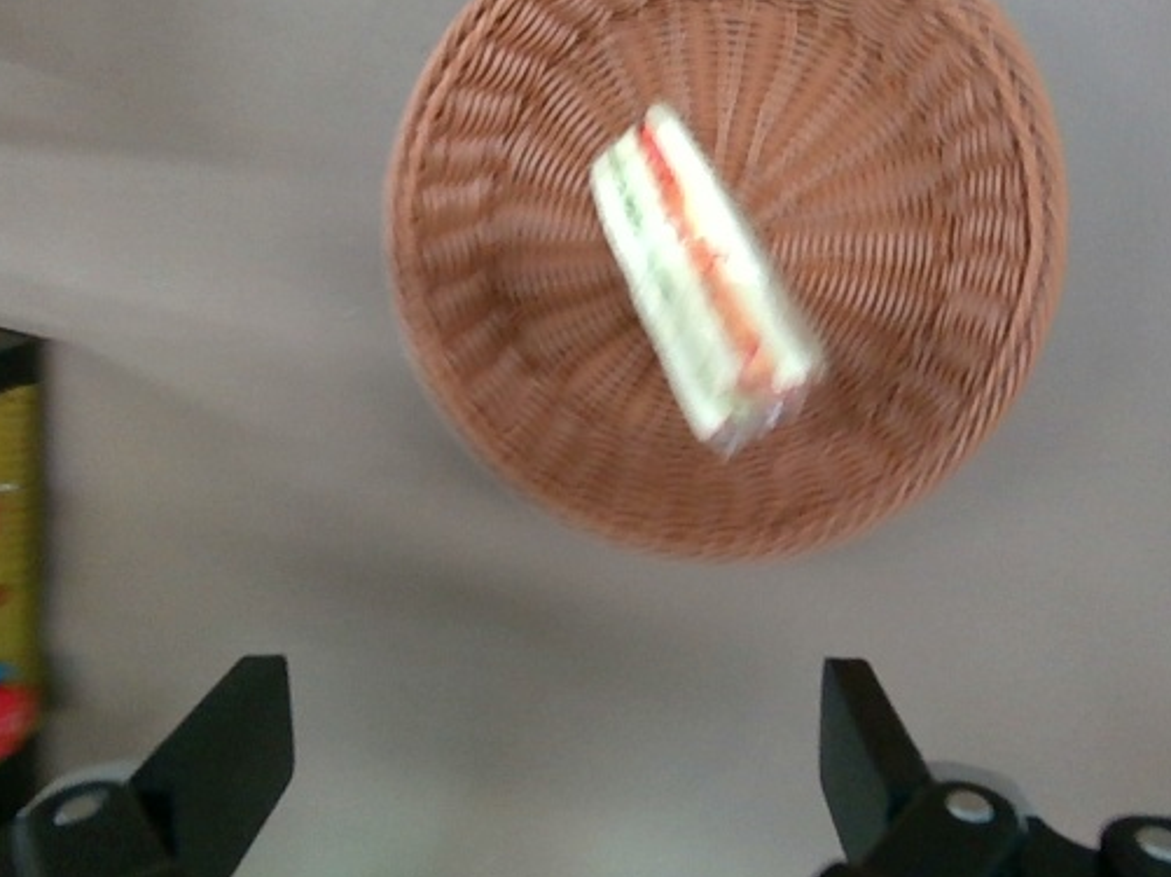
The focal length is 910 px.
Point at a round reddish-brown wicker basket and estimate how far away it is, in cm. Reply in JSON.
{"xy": [908, 113], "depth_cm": 40.9}
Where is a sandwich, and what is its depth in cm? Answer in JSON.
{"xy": [700, 288], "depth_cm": 35.2}
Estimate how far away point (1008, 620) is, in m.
0.49
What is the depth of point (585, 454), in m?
0.45
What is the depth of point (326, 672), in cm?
54.3
